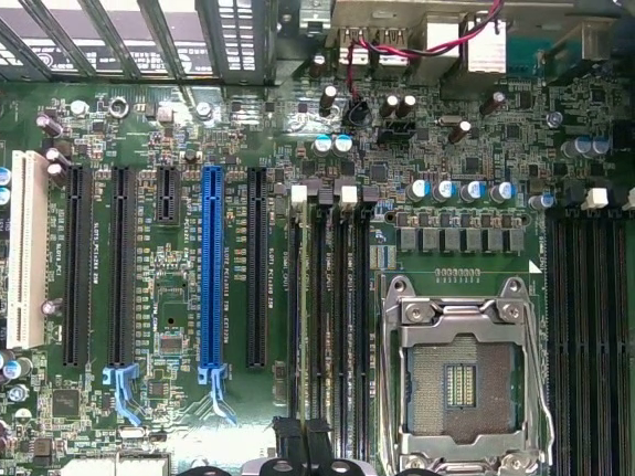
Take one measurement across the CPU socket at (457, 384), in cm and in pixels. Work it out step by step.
Real span ≈ 7.9 cm
Opposite edges: (378, 383), (543, 387)
Apparent span = √((543 - 378)² + (387 - 383)²) = 165 px
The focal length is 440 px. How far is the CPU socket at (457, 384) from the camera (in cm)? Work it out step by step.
Depth = focal length · real span / apparent span = 440 · 7.9 / 165 = 21.1 cm
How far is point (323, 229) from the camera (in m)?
0.20
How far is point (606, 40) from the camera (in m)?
0.19
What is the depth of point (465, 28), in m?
0.18
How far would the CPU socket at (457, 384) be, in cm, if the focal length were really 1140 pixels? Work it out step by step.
Depth = focal length · real span / apparent span = 1140 · 7.9 / 165 = 54.6 cm
